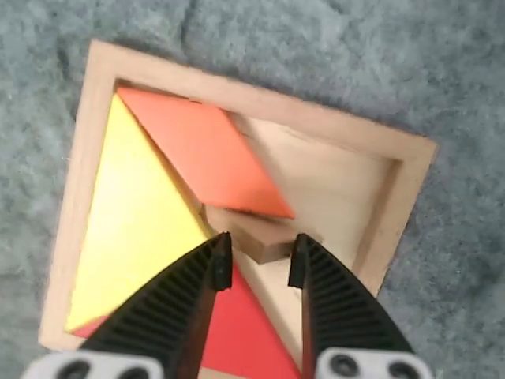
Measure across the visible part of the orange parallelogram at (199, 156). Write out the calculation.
Actual size ≈ 2.6 cm
Edge pixels: (179, 173), (236, 128)
Size in the image = sqrt((236 - 179)^2 + (173 - 128)^2) = 73 px
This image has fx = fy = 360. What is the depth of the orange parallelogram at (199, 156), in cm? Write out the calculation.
Depth = focal length * actual size / size in the image = 360 * 2.6 / 73 = 12.8 cm
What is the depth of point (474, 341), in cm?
15.3
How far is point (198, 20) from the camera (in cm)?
12.7
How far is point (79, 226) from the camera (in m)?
0.137
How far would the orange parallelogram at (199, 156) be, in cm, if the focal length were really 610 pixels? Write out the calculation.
Depth = focal length * actual size / size in the image = 610 * 2.6 / 73 = 21.7 cm
